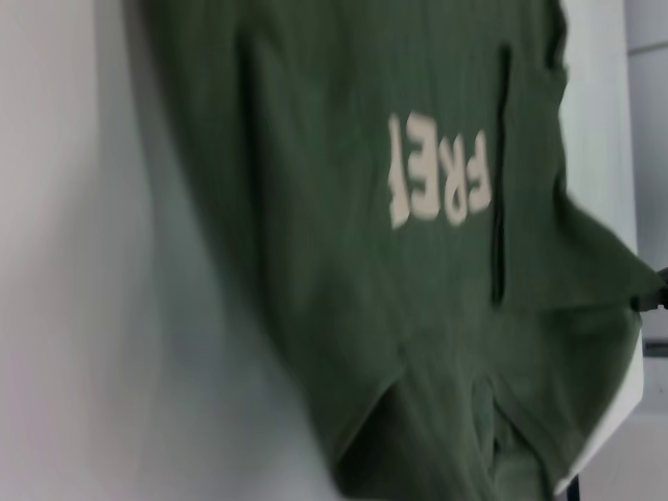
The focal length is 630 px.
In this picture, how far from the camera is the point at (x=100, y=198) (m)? 0.191 m
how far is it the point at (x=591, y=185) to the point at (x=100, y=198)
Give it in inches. 22.0 in
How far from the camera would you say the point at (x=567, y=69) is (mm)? 564 mm
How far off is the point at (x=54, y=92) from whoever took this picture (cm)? 18.0 cm
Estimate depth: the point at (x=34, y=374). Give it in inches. 6.8 in
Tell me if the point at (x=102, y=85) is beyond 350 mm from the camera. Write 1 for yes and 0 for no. 0
